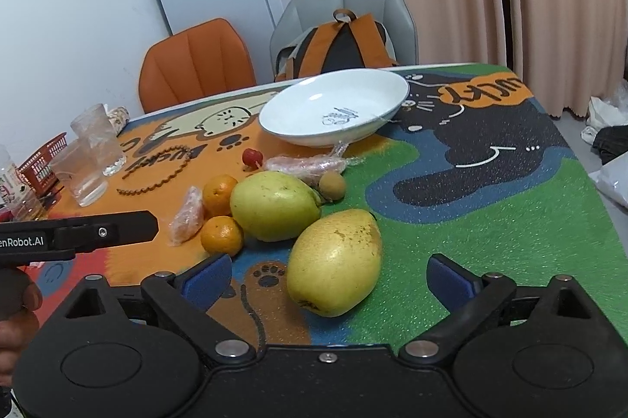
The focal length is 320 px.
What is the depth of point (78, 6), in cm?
77.2
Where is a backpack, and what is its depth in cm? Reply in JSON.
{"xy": [355, 42], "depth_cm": 83.2}
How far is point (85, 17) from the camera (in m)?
0.810
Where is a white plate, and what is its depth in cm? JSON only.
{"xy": [329, 108], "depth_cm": 48.0}
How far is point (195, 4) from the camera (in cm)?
113.5
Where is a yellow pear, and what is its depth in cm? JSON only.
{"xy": [334, 266], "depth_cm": 19.2}
